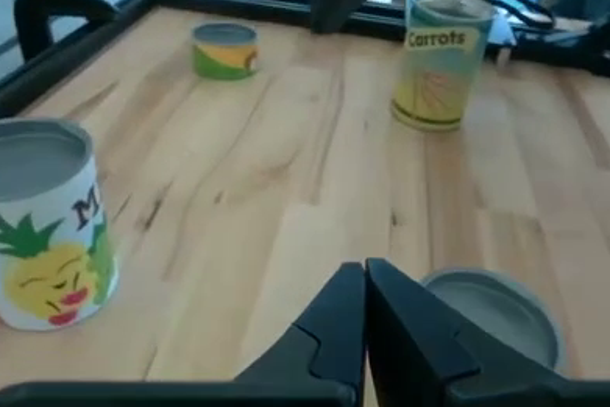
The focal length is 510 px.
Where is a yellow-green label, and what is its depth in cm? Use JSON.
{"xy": [426, 38], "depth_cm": 39.4}
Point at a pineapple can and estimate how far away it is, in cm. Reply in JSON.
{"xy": [10, 172], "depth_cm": 21.9}
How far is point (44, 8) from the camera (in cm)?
49.7
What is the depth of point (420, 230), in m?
0.334
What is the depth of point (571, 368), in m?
0.259
